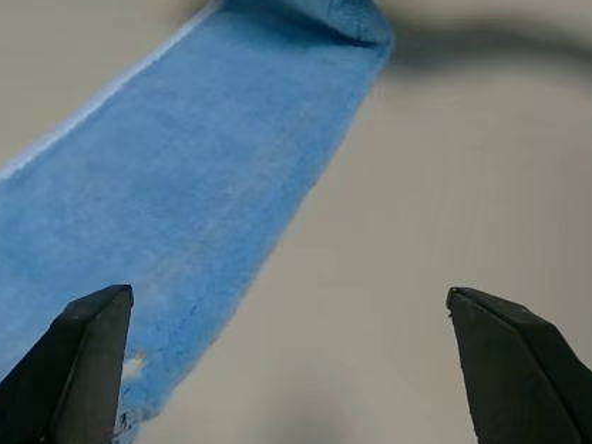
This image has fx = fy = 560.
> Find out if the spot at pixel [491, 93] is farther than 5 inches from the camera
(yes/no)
yes
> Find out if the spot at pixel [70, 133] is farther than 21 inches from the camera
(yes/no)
no
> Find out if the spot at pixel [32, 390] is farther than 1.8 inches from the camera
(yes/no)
yes
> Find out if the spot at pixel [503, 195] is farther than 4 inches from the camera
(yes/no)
yes
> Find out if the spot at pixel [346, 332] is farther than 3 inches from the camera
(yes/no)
yes
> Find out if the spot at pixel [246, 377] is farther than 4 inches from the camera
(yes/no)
yes
